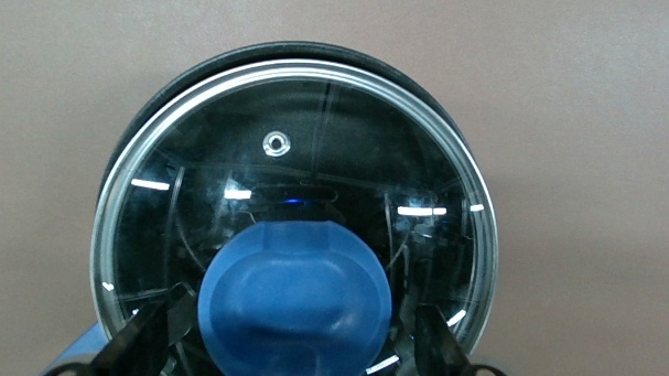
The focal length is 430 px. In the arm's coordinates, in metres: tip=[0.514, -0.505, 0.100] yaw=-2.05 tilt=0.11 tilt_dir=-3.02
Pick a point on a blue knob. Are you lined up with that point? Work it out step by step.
Blue knob: pixel (294, 291)
Spot straight below the gripper: (292, 313)
Offset right in the picture ≈ 0.001 m
Offset up in the picture ≈ 0.023 m
Picture right, in the arm's axes = (cos(yaw), sin(yaw)) = (cos(-2.05), sin(-2.05)) = (-0.461, -0.887)
Picture up, in the arm's axes = (-sin(yaw), cos(yaw)) = (0.887, -0.461)
Move = offset right * picture right + offset up * picture up = 0.001 * (-0.461, -0.887) + 0.023 * (0.887, -0.461) = (0.020, -0.011) m
Goal = tip + move = (0.514, -0.505) + (0.020, -0.011) = (0.534, -0.516) m
Length of the move = sqrt(0.020^2 + (-0.011)^2) = 0.023 m
Lined up (within 0.02 m)? 0.023 >= 0.02, so no
